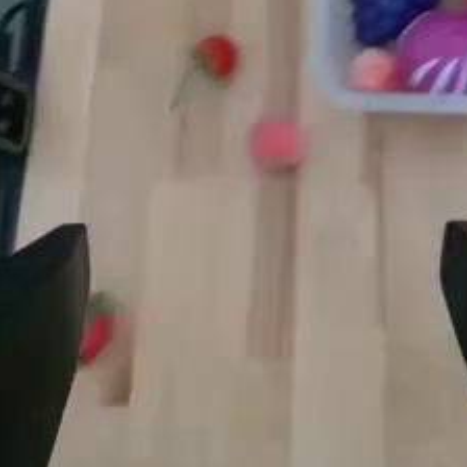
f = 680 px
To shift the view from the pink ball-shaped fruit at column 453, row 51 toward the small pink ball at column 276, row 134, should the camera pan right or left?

left

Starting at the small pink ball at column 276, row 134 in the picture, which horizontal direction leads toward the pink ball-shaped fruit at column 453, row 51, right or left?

right

